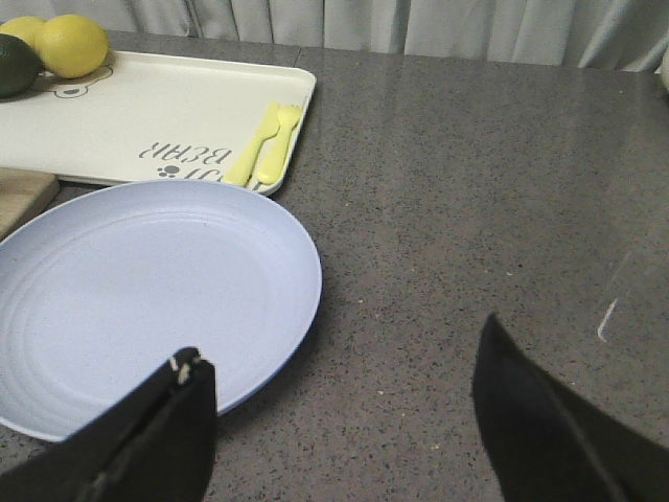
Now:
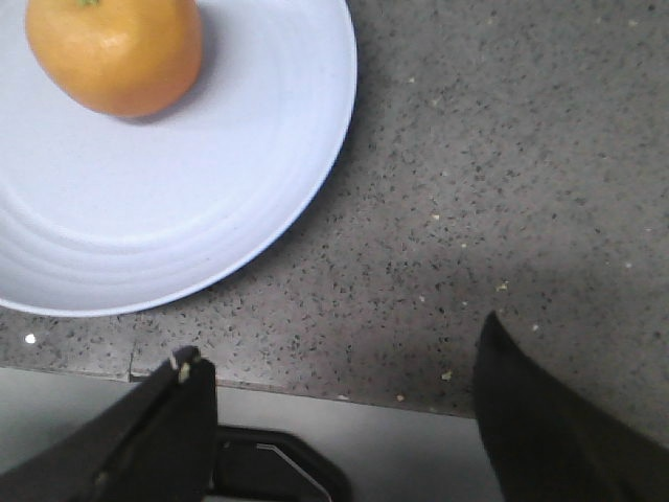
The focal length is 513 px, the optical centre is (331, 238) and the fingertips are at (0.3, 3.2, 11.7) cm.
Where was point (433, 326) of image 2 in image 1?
[381, 479]
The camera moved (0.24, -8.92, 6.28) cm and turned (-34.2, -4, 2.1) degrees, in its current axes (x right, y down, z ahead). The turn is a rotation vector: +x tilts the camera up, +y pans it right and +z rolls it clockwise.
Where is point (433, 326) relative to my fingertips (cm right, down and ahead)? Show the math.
Match in image 1: (381, 479)
Lens distortion: small
With the camera's turn undone = (381, 479) rotated by (34.2, 4, -2.1) degrees = (415, 155)
Parallax in y = 155 - 326 = -171 px
Pixels from centre = 155 - 238 = -83 px
Depth = (focal length * move down - pixels from centre * move ahead) / parallax = (513 * (-8.92) - (-83) * 6.28) / (-171) = (-4575.96 - (-521.24)) / (-171) = -4054.72 / (-171) = 23.7 cm
Right of the camera = (x - centre x) * depth / focal length = (433 - 331) * 23.7 / 513 = 4.7 cm
Down from the camera = (y - centre y) * depth / focal length = (326 - 238) * 23.7 / 513 = 4.1 cm
Offset = (right, down, depth) - fingertips = (4.7, 4.1, 23.7) - (0.3, 3.2, 11.7) = (4.4, 0.9, 12.0) cm
Between the fingers? no
